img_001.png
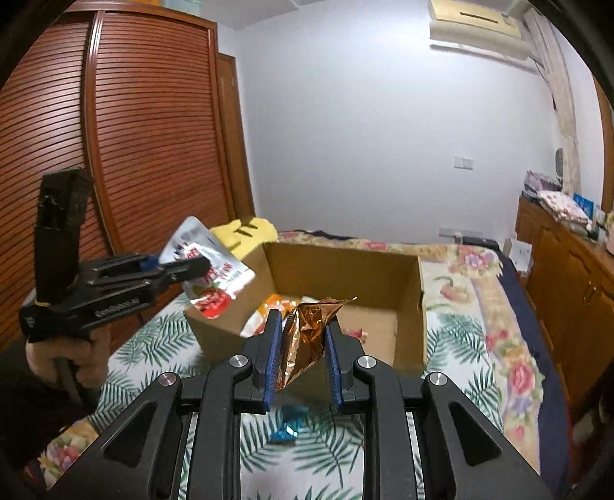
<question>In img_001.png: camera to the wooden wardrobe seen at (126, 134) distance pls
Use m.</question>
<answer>0.615 meters</answer>
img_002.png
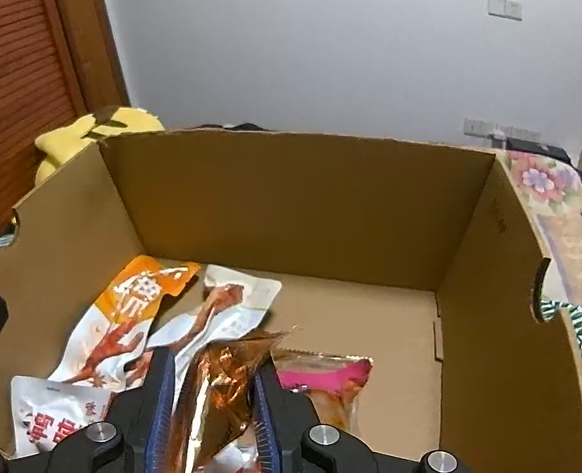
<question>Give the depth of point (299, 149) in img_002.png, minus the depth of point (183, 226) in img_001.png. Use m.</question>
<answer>0.058 meters</answer>
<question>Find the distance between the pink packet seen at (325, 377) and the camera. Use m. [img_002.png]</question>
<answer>0.201 meters</answer>
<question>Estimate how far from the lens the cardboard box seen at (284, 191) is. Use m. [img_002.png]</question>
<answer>0.283 meters</answer>
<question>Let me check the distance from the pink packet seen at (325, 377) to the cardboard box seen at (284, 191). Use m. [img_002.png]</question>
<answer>0.137 meters</answer>
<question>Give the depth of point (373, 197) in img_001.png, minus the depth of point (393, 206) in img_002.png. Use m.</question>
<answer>1.641 meters</answer>
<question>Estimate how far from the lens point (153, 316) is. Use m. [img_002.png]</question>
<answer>0.276 meters</answer>
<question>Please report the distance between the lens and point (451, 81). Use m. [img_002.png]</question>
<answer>1.645 meters</answer>
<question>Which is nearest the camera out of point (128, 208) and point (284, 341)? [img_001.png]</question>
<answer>point (284, 341)</answer>
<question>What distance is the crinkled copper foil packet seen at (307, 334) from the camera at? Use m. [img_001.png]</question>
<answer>0.105 meters</answer>
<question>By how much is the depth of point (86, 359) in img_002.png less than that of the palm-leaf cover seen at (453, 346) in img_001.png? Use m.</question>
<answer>0.087 meters</answer>
